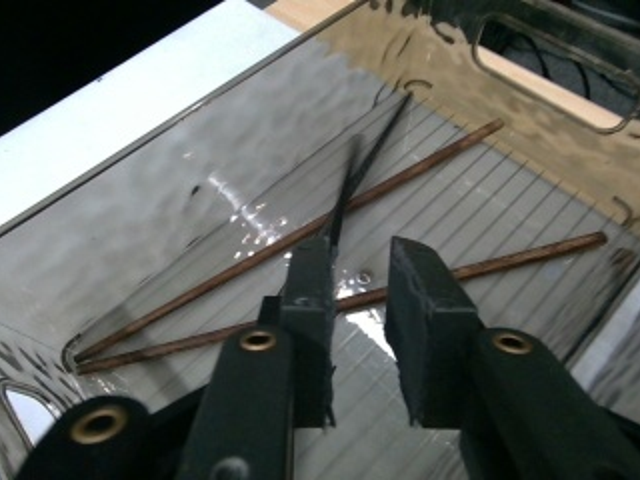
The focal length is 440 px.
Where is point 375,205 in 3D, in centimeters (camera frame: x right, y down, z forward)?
(2.9, -1.8, 23.0)

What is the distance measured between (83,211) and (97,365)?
0.073 m

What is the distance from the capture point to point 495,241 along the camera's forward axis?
21.7 centimetres

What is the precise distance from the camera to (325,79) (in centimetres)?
21.7

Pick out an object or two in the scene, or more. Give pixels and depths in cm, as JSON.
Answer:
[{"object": "dark chopstick", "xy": [377, 149], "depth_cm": 24.9}]

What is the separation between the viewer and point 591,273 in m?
0.204

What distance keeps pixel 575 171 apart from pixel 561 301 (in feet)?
0.242

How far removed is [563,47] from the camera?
0.198 m

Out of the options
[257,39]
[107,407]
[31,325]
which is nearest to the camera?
[107,407]

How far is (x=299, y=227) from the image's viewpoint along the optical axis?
225mm

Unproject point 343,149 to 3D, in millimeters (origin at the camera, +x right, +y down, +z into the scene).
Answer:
(13, -52, 251)

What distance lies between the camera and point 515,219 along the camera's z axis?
22.3 centimetres

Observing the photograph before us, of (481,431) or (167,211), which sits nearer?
(481,431)

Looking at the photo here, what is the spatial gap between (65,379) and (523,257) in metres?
0.216

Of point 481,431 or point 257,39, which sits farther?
point 257,39

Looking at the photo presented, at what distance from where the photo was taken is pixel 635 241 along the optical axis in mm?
209

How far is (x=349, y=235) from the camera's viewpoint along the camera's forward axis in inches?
8.75

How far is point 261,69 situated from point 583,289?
0.175 meters
